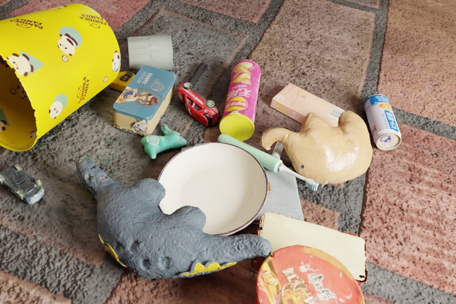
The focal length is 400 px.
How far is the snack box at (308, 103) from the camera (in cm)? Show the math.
Edge pixels: (276, 94), (337, 125)
Real size: about 15.7 cm
Size in pixels = sqrt((337 - 276)^2 + (125 - 94)^2) = 68 px
Depth = focal length * real size / size in pixels = 400 * 15.7 / 68 = 92.4 cm
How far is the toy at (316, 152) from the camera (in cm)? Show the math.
Edge pixels: (259, 143), (370, 137)
Real size: about 20.9 cm
Size in pixels = sqrt((370 - 259)^2 + (143 - 137)^2) = 111 px
Depth = focal length * real size / size in pixels = 400 * 20.9 / 111 = 75.3 cm
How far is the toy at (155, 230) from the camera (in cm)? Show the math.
Edge pixels: (79, 157), (264, 256)
Real size: about 31.7 cm
Size in pixels = sqrt((264 - 79)^2 + (256 - 157)^2) = 210 px
Depth = focal length * real size / size in pixels = 400 * 31.7 / 210 = 60.4 cm
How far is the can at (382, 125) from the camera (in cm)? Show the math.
Edge pixels: (373, 94), (391, 149)
Real size: about 12.7 cm
Size in pixels = sqrt((391 - 373)^2 + (149 - 94)^2) = 58 px
Depth = focal length * real size / size in pixels = 400 * 12.7 / 58 = 87.6 cm
